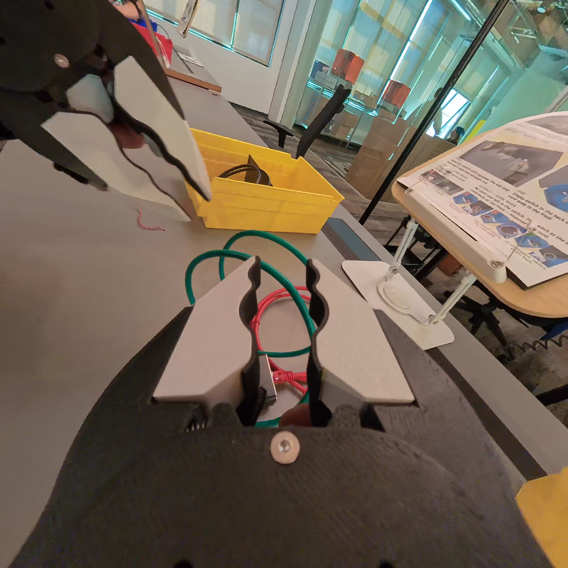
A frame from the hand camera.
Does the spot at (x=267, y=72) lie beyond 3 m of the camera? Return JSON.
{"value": true}
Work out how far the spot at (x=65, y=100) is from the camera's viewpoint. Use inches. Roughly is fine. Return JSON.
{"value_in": 6}
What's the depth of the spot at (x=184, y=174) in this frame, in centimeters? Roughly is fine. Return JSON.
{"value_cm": 18}
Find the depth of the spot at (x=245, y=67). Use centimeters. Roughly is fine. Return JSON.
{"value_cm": 415}
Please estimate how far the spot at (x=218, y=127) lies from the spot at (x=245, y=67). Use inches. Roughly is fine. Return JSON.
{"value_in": 173}
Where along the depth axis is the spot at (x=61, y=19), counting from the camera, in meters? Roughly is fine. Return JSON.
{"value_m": 0.13}
